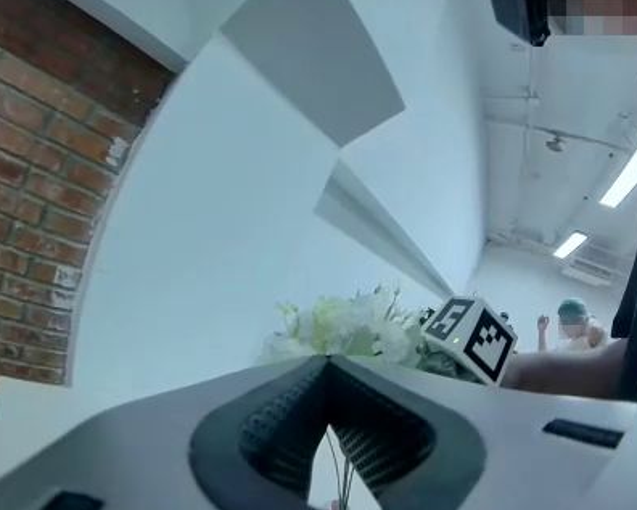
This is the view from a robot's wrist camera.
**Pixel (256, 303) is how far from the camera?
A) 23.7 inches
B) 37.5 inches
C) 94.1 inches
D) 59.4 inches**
A) 23.7 inches

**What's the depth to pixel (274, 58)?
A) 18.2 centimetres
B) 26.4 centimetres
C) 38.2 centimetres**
C) 38.2 centimetres

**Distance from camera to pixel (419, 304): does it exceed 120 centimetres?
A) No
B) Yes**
B) Yes

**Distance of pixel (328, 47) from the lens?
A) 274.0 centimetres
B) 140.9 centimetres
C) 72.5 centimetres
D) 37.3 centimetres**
D) 37.3 centimetres

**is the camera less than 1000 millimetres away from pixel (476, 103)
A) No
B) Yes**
A) No

